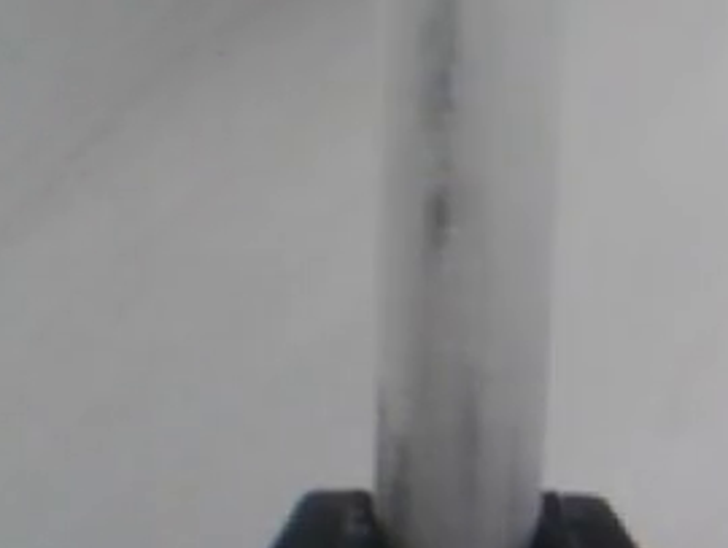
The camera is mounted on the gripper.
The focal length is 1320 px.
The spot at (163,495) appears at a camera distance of 28 cm.
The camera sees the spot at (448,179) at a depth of 9 cm.
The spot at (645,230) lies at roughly 27 cm from the camera.
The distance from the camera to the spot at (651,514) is 27 cm.
